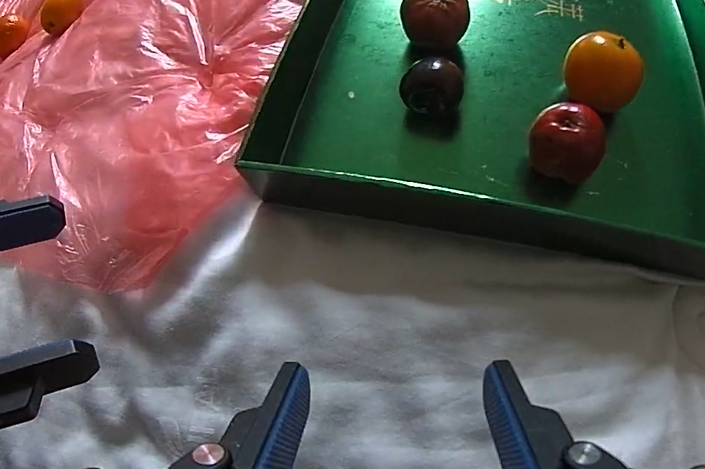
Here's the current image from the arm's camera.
- Would you need to subtract from the red apple's x-coordinate to reach the centre's x?
- yes
- Cropping slivers off the image's upper edge, which object is lost sooner, the dark plum or the dark red fruit located at (x=434, y=12)?
- the dark red fruit
- On which side should I place a label so it sits over the red apple, right or left?
- right
